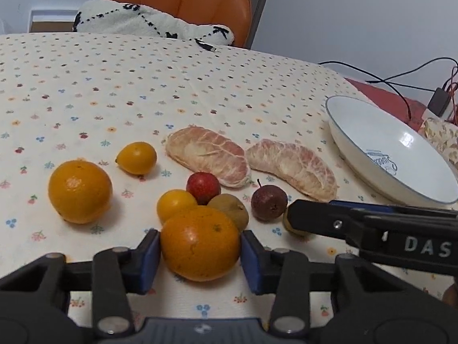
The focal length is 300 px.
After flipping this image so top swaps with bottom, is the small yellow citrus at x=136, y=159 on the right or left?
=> left
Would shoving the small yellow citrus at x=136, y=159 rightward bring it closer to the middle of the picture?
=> yes
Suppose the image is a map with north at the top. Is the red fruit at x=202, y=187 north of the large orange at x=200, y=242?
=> yes
